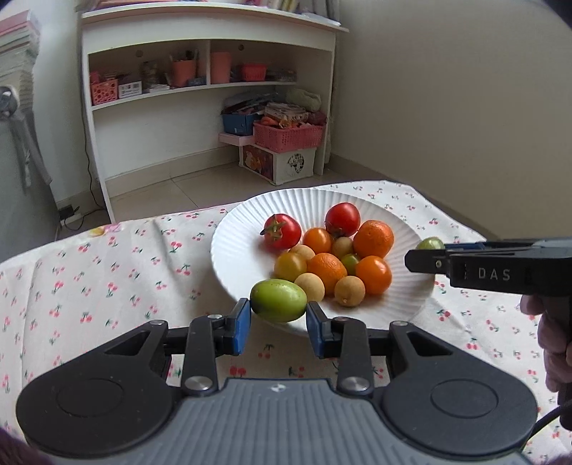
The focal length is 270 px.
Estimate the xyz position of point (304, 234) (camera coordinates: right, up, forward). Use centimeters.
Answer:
(2.8, 1.1, 27.7)

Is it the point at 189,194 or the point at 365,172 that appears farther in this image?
the point at 365,172

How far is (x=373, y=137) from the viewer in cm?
108.3

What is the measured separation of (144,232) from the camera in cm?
29.9

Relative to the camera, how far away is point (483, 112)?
65.3 centimetres

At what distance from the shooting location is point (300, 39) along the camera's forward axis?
80.7 cm

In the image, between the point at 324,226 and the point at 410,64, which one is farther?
the point at 410,64

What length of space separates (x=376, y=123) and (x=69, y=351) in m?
1.241

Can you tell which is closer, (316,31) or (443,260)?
(443,260)

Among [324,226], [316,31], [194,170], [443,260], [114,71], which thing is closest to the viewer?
[443,260]

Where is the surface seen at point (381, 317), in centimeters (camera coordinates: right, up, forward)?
(7.9, -5.5, 18.8)

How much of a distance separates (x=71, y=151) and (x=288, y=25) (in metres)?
0.990

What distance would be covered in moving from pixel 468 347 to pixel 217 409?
0.245 m

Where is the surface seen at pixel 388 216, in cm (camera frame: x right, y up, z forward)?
(13.0, 3.3, 29.3)

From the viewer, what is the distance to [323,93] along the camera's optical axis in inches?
42.03

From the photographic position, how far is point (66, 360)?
0.520 feet

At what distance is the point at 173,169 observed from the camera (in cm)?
120.6

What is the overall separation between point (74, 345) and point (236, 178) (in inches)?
44.78

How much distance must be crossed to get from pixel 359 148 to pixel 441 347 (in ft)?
4.079

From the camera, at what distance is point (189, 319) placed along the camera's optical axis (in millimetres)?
212

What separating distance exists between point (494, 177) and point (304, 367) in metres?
1.001

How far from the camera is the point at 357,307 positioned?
0.209 meters

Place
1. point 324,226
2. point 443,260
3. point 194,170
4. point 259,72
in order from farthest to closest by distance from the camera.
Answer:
point 194,170 > point 259,72 > point 324,226 > point 443,260
